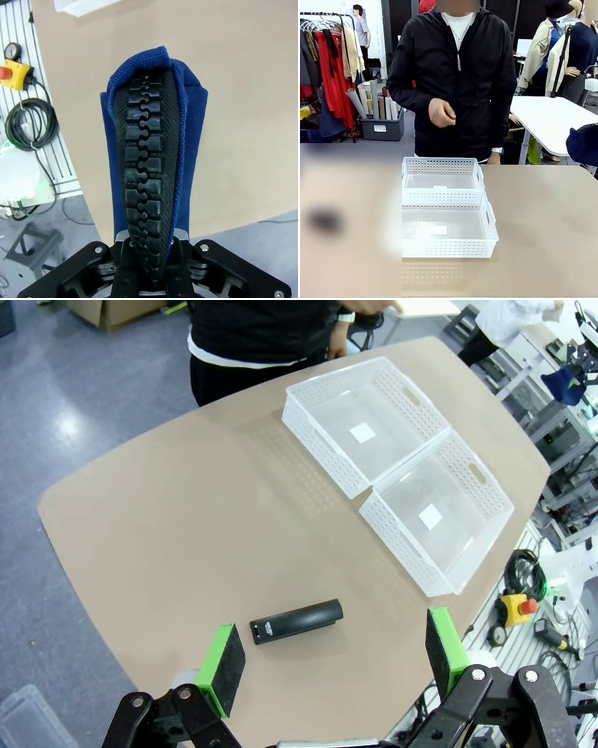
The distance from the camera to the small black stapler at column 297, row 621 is 41.6 centimetres.
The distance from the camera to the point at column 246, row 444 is 54.5 centimetres.
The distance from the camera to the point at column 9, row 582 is 102.7 centimetres.
